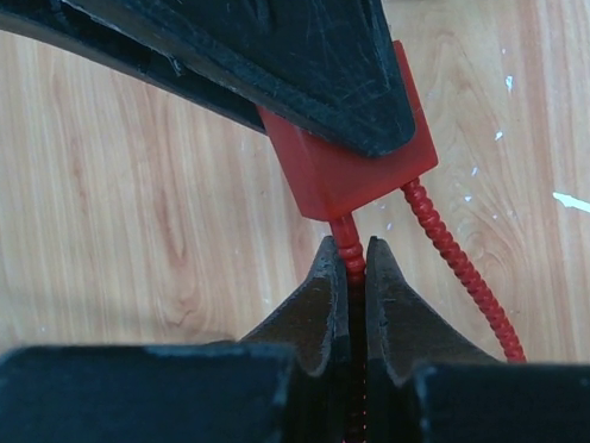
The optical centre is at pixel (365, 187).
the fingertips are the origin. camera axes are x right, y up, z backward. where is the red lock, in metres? (-0.001, 0.022, 0.042)
